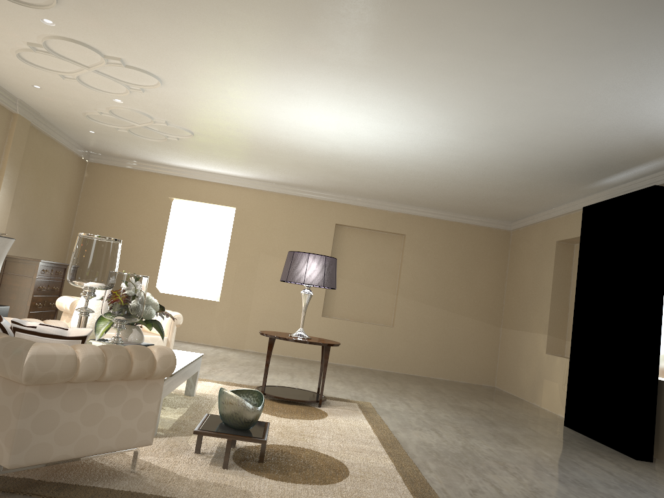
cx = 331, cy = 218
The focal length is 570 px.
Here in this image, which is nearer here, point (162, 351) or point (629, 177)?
point (162, 351)

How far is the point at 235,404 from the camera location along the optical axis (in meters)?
2.70

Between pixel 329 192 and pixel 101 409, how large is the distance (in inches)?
248

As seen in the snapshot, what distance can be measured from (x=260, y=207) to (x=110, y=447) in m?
6.16

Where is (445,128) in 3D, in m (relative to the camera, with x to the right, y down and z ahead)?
(0.93, -0.74, 4.74)

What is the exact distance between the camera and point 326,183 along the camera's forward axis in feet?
25.2

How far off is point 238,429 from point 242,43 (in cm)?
234

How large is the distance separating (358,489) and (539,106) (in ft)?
9.05

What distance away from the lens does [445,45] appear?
3.29 m

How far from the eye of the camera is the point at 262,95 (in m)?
4.61

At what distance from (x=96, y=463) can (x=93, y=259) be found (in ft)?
3.58

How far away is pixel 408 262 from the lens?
8.24 meters

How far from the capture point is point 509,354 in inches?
305

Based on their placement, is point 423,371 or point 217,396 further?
point 423,371

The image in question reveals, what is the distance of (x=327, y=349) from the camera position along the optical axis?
451 centimetres

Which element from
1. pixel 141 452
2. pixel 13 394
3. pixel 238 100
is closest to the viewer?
pixel 13 394

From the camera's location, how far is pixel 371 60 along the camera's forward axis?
144 inches

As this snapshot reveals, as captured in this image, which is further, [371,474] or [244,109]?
[244,109]

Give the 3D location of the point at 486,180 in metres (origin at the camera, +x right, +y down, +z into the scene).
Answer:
(1.67, -0.41, 6.21)

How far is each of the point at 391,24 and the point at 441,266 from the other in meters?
5.54

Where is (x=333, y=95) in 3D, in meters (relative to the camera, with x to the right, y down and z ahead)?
(0.01, -0.93, 4.37)

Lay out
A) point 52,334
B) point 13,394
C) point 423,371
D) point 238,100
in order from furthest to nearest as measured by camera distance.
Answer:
point 423,371 → point 238,100 → point 52,334 → point 13,394

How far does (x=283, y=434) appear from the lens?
3.42m
